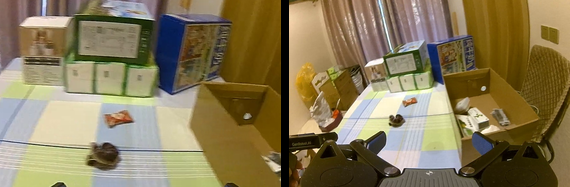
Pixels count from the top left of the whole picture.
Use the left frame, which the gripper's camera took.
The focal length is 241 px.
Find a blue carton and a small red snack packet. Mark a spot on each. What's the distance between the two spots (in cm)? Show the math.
Blue carton: at (193, 51), depth ≈ 67.5 cm
Small red snack packet: at (118, 118), depth ≈ 56.2 cm
Gap in the image plane ≈ 28.7 cm
Depth gap = 67.5 - 56.2 = 11.3 cm
Distance = sqrt(gap in the image plane^2 + depth gap^2) = sqrt(28.7^2 + 11.3^2) = 30.8 cm
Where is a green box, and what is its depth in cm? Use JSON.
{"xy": [113, 33], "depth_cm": 56.6}
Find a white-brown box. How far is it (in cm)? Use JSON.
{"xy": [45, 50], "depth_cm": 59.3}
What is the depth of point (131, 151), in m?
0.50
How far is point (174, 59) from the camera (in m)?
0.66
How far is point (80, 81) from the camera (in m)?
0.63
